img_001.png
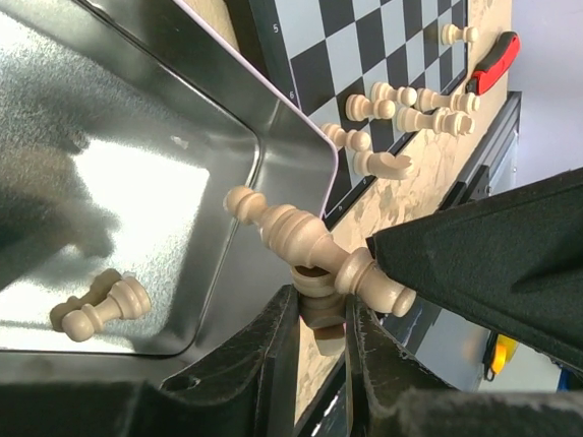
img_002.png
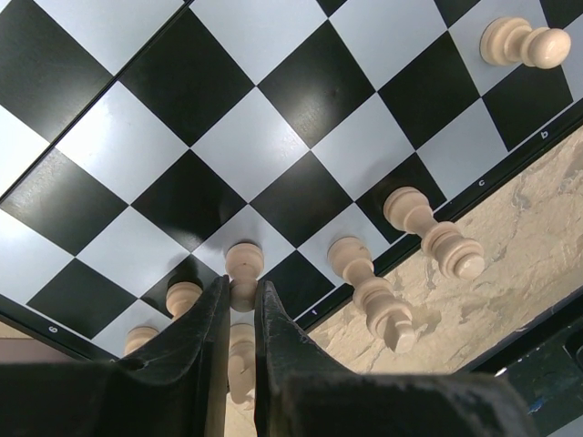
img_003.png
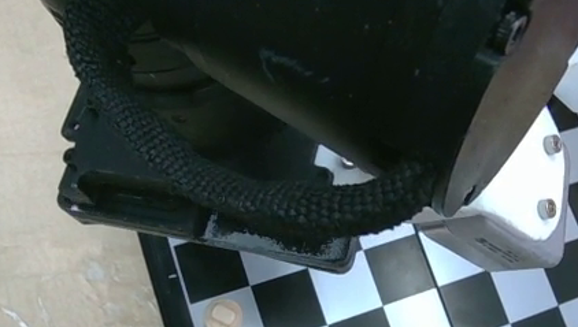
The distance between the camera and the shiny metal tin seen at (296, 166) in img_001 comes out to 21.5 cm.
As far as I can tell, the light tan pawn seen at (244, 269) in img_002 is 15.2 cm from the camera.
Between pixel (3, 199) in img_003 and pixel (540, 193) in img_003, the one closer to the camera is pixel (540, 193) in img_003.
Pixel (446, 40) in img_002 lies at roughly 14.3 cm from the camera.
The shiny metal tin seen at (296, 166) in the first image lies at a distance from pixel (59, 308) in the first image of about 11.3 cm.
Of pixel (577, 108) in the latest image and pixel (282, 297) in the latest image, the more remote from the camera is pixel (282, 297) in the latest image.
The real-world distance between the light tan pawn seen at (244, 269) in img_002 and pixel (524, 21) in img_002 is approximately 13.1 cm.
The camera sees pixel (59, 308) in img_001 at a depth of 16.6 cm.
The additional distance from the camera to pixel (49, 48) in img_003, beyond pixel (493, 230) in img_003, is 20.3 cm.
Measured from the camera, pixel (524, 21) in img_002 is 13.9 cm away.
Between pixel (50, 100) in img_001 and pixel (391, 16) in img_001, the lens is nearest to pixel (50, 100) in img_001.
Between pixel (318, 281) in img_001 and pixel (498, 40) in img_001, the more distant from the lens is pixel (498, 40) in img_001.
